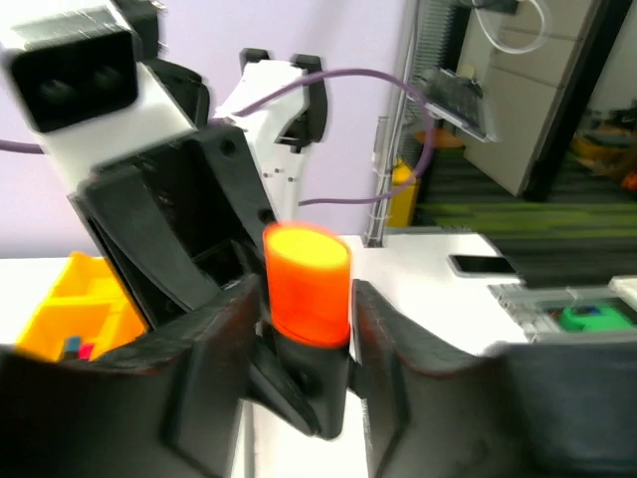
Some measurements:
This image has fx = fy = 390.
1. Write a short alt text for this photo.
Two robot grippers meet around a dark object with a bright orange top above a white table.
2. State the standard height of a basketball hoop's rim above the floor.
10 feet (about 3.05 m)
3. Identify whichever of the cap @ x=306, y=284 and point x=355, y=204 lies farther from the camera.
point x=355, y=204
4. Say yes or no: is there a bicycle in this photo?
No, there isn't.
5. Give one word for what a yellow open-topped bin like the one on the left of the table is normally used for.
Storage
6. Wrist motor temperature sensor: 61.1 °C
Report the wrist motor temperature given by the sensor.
The wrist motor temperature is 61.1 °C.
7. Does the camera see point x=341, y=274 at a greater distance than point x=442, y=25?
No
